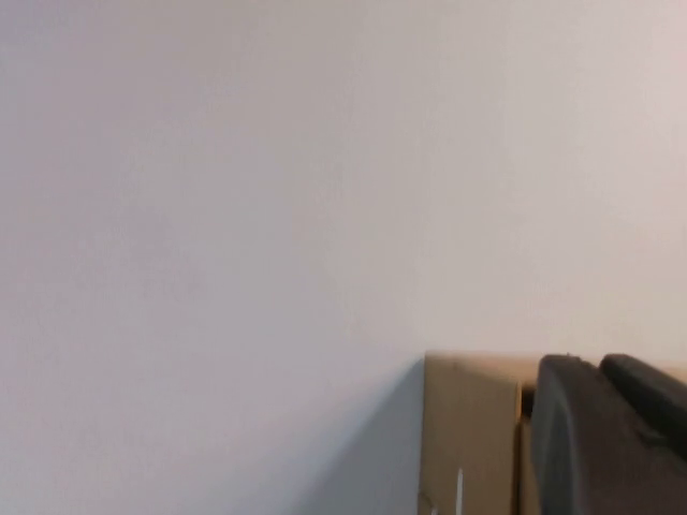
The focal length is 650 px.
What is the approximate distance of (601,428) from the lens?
89 mm

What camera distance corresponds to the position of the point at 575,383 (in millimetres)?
103

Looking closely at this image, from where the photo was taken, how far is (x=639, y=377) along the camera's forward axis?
0.11 meters

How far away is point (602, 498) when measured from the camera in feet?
0.24

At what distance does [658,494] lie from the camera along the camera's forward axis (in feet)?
0.24
